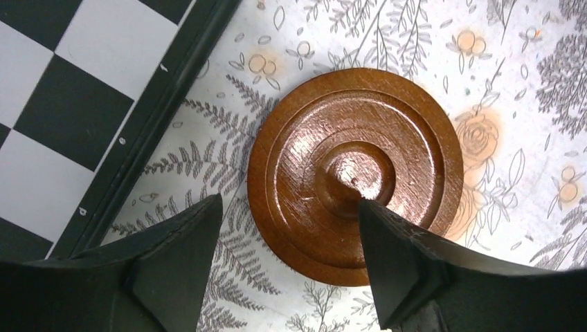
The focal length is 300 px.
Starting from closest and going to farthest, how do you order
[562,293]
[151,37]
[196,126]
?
[562,293] < [151,37] < [196,126]

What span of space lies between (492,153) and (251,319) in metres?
0.161

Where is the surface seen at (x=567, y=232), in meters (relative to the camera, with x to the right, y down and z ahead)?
(0.160, 0.037, 0.173)

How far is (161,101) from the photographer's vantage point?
125 millimetres

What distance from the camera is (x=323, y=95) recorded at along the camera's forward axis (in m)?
0.143

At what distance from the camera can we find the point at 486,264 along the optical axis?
6.9 cm

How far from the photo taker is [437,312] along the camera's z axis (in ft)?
0.228

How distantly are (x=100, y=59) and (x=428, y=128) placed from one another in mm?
150

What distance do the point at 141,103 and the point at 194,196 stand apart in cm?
5.1

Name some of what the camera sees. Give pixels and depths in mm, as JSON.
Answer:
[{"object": "coaster", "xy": [355, 173], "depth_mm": 152}]

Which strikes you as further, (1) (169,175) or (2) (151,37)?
(1) (169,175)

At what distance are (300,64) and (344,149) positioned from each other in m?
0.047

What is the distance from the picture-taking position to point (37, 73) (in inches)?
4.66

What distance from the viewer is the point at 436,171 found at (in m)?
0.152

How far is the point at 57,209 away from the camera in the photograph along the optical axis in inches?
4.93

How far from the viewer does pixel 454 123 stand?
159mm

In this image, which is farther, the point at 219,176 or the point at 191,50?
the point at 219,176

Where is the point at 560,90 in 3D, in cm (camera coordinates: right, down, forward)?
(14.6, -4.3, 16.2)
